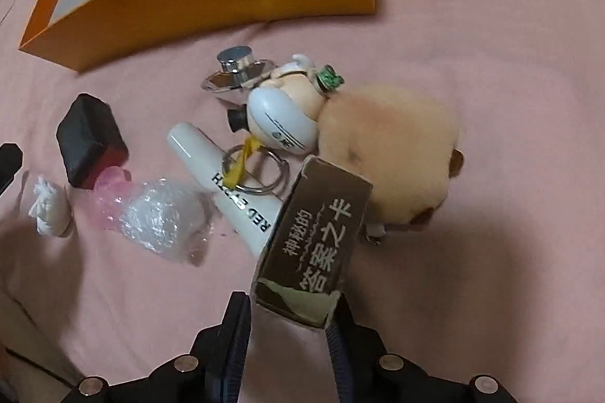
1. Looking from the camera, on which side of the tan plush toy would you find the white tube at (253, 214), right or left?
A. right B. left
B. left
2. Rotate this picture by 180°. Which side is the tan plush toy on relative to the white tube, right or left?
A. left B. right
A. left
